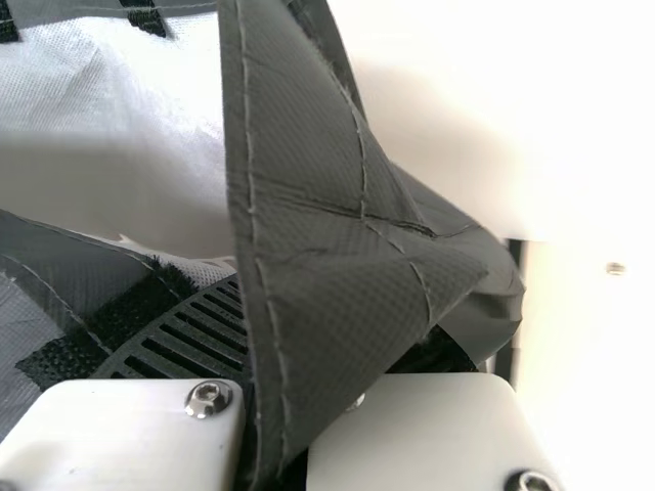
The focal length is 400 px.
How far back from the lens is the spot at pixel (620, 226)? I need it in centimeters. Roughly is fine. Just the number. 35
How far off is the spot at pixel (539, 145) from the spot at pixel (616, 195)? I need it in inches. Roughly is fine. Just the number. 3
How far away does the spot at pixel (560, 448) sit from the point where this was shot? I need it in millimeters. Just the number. 319
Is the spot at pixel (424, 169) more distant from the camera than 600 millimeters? No
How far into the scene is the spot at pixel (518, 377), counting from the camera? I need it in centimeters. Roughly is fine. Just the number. 35
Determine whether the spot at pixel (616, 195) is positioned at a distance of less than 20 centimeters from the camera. No
